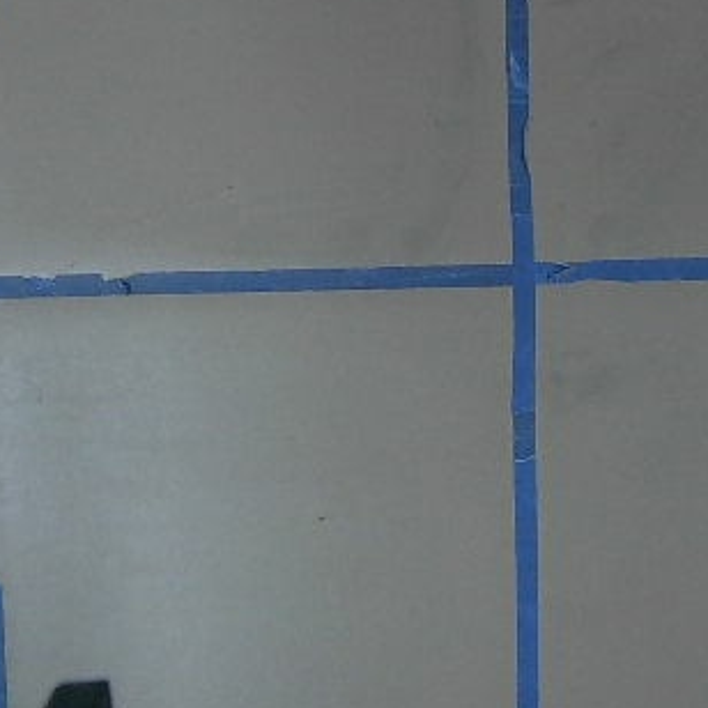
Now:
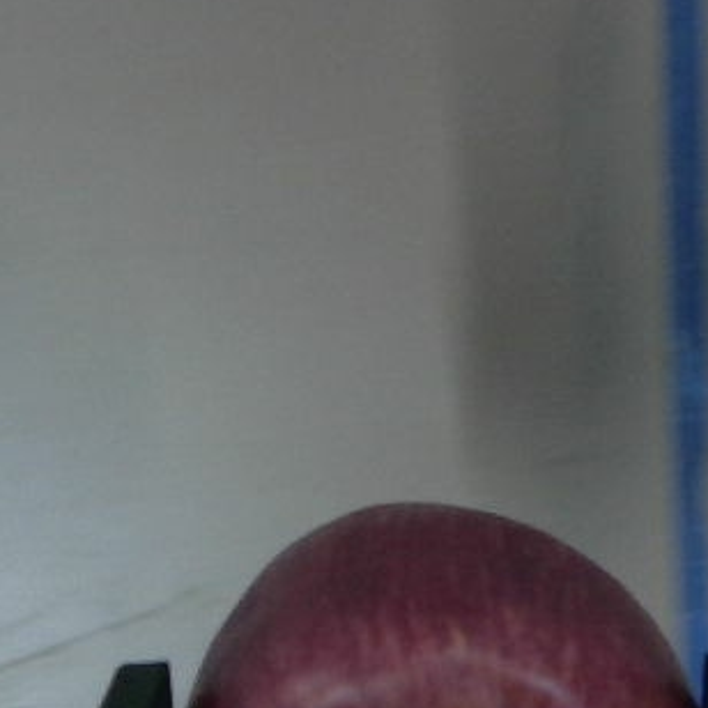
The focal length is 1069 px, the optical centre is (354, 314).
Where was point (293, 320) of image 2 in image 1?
[264, 44]
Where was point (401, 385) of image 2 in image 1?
[322, 85]
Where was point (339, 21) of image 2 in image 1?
out of view
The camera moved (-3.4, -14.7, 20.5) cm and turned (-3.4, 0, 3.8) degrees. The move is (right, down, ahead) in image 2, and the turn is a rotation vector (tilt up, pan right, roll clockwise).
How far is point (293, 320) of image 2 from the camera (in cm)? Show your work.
Same point in image 1: (264, 44)
Lens distortion: small
Without the rotation = (264, 44) rotated by (3.4, 0, -3.8) degrees = (242, -18)
Parallax in y = -18 − 320 = -338 px
Pixels from centre = -18 − 314 = -332 px
Depth = (focal length × move down − pixels from centre × move ahead) / parallax = (1069 × (-14.7) − (-332) × 20.5) / (-338) = (-15714.3 − (-6806)) / (-338) = -8908.3 / (-338) = 26.4 cm
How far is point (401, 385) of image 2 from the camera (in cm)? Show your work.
Same point in image 1: (322, 85)
Lens distortion: small
Without the rotation = (322, 85) rotated by (3.4, 0, -3.8) degrees = (304, 20)
Parallax in y = 20 − 385 = -365 px
Pixels from centre = 20 − 314 = -294 px
Depth = (focal length × move down − pixels from centre × move ahead) / parallax = (1069 × (-14.7) − (-294) × 20.5) / (-365) = (-15714.3 − (-6027)) / (-365) = -9687.3 / (-365) = 26.5 cm
